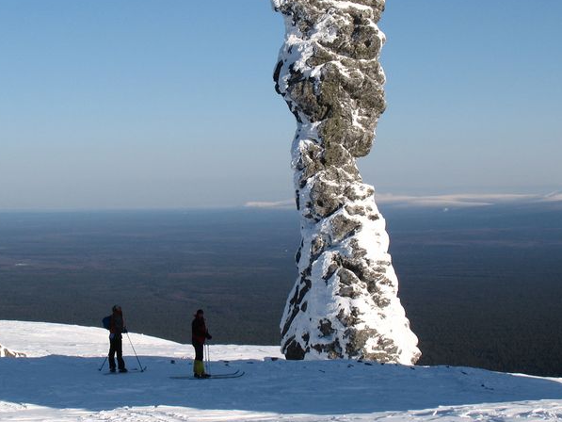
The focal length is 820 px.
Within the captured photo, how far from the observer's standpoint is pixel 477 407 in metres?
10.6

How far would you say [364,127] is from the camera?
1982 centimetres

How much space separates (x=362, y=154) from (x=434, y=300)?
1867 inches

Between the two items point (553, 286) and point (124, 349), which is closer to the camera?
point (124, 349)

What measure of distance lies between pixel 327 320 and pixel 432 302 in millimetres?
46692

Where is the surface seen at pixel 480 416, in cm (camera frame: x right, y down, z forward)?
(226, 234, 971)

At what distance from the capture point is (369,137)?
19825 millimetres

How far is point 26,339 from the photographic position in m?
26.8

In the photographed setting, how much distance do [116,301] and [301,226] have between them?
51185 mm

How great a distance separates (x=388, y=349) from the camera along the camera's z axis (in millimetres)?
18306

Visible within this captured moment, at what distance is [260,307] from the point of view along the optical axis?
62.8 meters

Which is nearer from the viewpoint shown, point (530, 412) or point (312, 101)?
point (530, 412)

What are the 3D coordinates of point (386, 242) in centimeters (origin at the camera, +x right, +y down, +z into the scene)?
(245, 73, 1953)

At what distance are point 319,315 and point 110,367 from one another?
211 inches

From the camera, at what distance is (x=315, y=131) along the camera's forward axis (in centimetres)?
1960

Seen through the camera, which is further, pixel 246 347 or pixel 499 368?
pixel 499 368

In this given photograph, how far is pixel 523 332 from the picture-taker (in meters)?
49.2

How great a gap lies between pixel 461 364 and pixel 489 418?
2925 cm

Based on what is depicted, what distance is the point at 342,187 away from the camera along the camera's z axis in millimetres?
19296

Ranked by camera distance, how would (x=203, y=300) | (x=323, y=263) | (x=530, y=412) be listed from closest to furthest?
(x=530, y=412)
(x=323, y=263)
(x=203, y=300)

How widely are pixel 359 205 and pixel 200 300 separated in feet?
171

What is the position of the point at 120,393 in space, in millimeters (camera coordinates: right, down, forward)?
(-2507, 2832, 12744)

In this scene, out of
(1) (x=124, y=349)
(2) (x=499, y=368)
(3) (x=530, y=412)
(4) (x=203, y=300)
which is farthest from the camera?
(4) (x=203, y=300)
